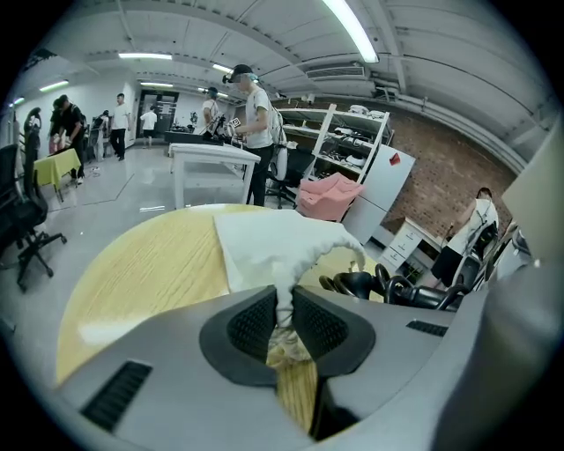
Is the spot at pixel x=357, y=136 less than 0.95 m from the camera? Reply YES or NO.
NO
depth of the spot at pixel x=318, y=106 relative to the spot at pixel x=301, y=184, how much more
0.85 m
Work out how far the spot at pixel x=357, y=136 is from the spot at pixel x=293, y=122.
2.16 m
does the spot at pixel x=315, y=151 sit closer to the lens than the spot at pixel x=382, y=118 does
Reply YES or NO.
NO
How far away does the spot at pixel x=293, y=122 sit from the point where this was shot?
3.25 m
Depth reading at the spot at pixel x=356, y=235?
2.17 m
